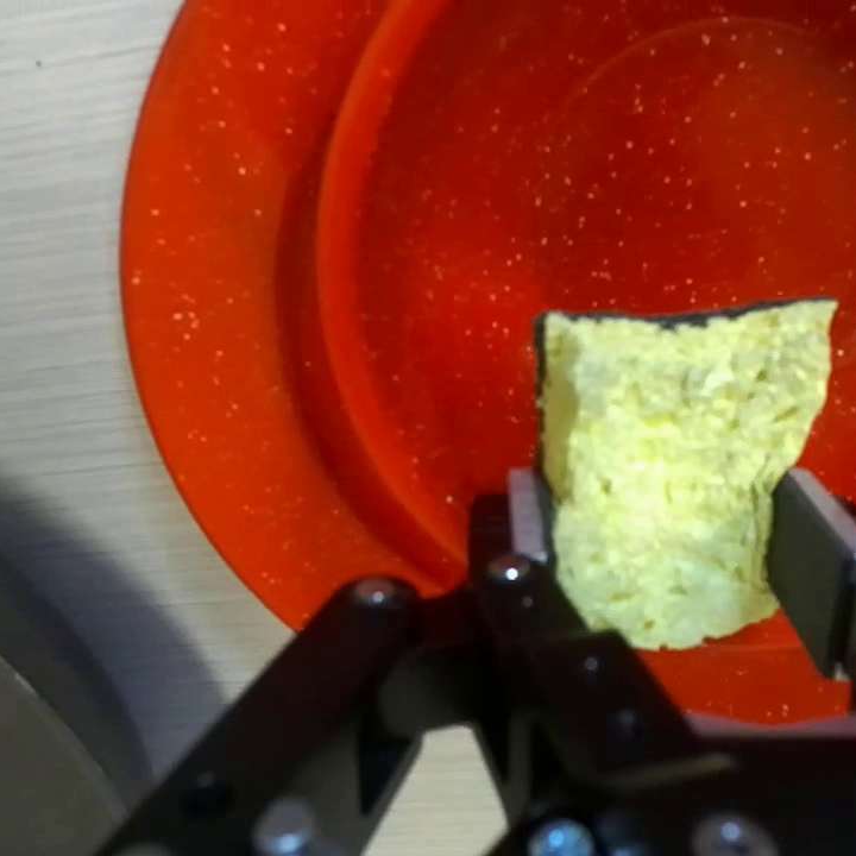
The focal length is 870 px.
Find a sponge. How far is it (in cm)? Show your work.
Position in the image: (679, 396)
Edge pixels: (684, 316), (698, 643)
Size in the image = √((698 − 684)² + (643 − 316)²) = 327 px
Real size ≈ 6.0 cm
Distance = focal length × real size ÷ size in the image = 870 × 6.0 ÷ 327 = 16.0 cm
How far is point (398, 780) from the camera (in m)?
0.123
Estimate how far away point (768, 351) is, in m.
0.146
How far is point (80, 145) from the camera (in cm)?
21.1
